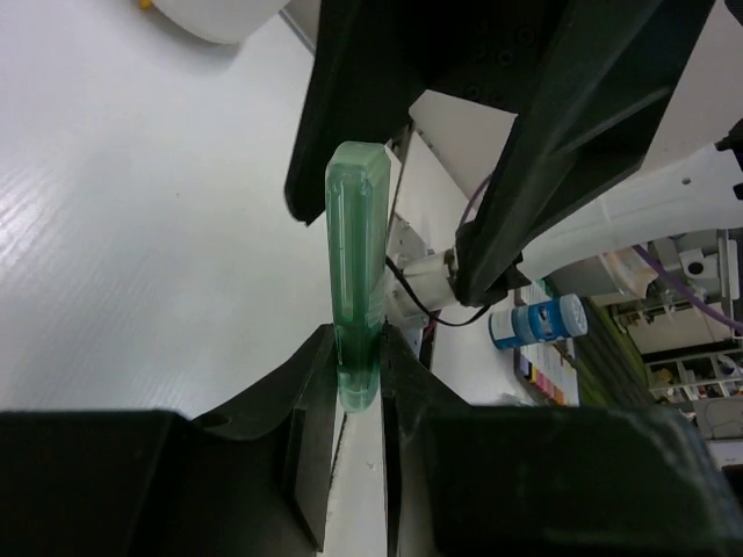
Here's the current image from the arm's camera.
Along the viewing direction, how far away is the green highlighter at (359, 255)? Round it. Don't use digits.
Eleven centimetres

